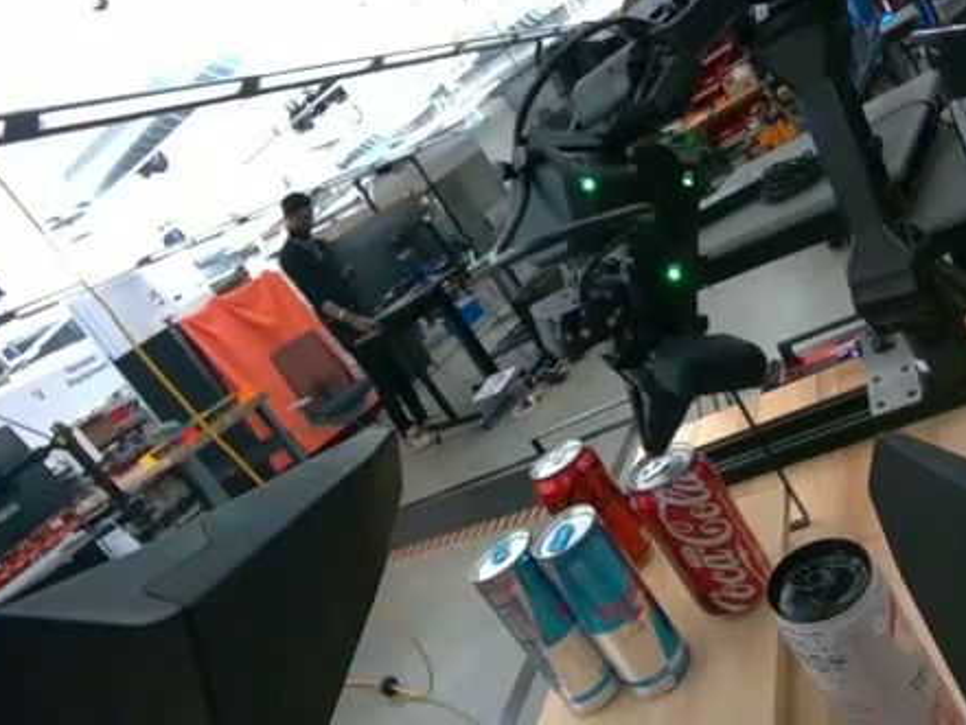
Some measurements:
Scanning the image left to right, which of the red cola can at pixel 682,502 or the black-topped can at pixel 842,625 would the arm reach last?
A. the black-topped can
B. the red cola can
A. the black-topped can
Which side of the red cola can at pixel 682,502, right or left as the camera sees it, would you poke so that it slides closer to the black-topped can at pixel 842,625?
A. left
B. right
A. left
